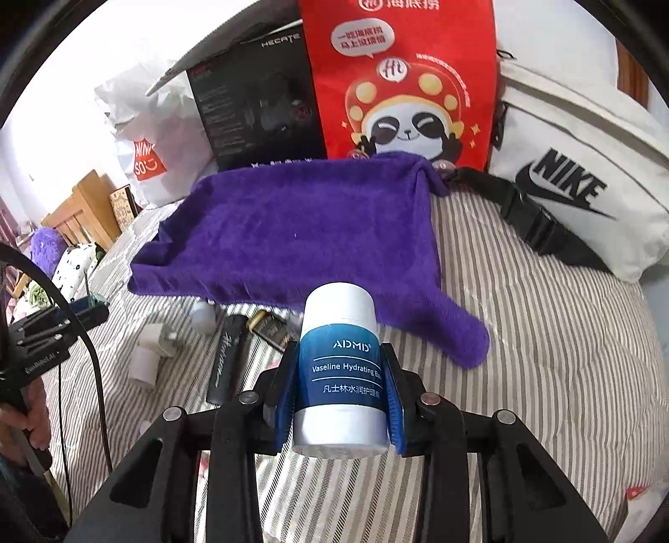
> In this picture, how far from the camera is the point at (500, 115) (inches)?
8.9
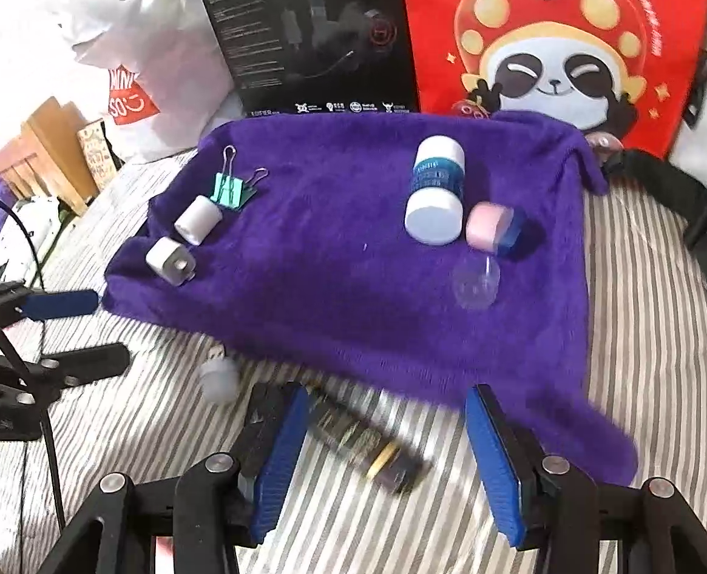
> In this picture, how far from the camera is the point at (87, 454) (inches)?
8.3
